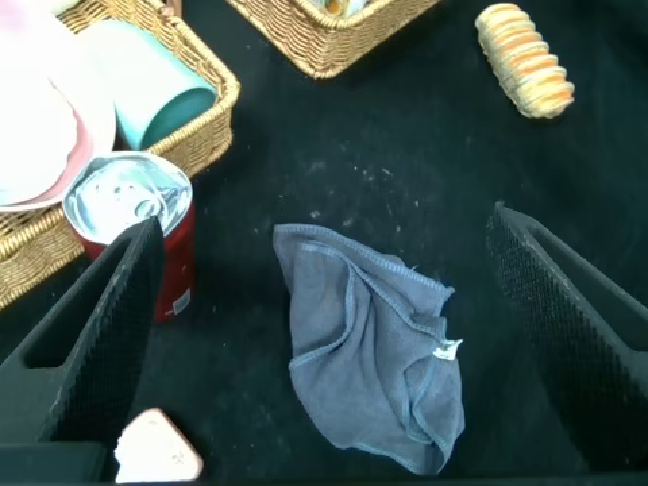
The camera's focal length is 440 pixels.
camera to pixel 350,273 distance pls
(in metres) 0.334 metres
Estimate the distance that separates pixel 371,114 and pixel 442,428. (in metres) 0.292 metres
What's the distance from my viewpoint to pixel 469,315 in metres? 0.387 metres
